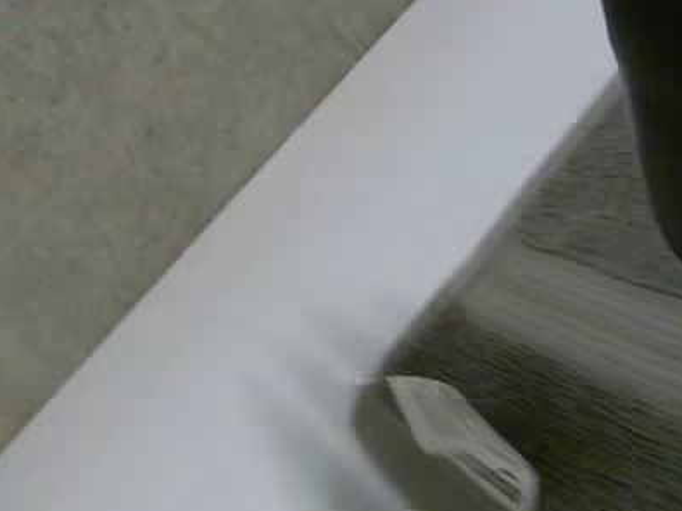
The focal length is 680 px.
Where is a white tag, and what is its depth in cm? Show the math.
Pixel: (461, 441)
Edges: (447, 458), (486, 420)
Apparent span = √((486 − 447)² + (458 − 420)²) = 54 px
Real span ≈ 1.9 cm
Depth = focal length × real span ÷ apparent span = 680 × 1.9 ÷ 54 = 23.9 cm
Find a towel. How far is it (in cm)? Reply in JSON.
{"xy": [681, 427], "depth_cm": 19.4}
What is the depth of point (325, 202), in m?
0.486
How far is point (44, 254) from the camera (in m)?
0.587
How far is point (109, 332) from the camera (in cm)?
61.2
